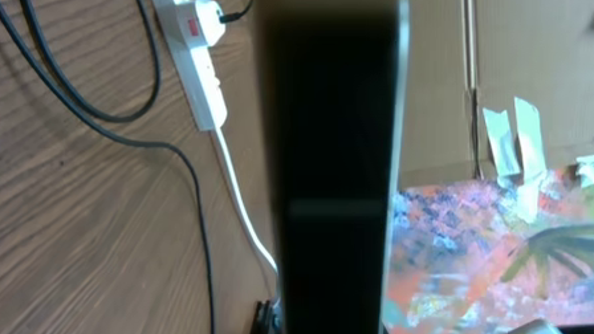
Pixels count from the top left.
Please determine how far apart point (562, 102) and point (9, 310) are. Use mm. 1008 millimeters.
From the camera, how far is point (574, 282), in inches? 44.2 inches.
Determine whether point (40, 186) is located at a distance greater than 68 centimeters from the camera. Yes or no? No.
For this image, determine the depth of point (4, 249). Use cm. 25.8 centimeters.
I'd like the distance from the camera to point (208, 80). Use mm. 545 millimeters.
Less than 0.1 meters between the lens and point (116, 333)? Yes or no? No.
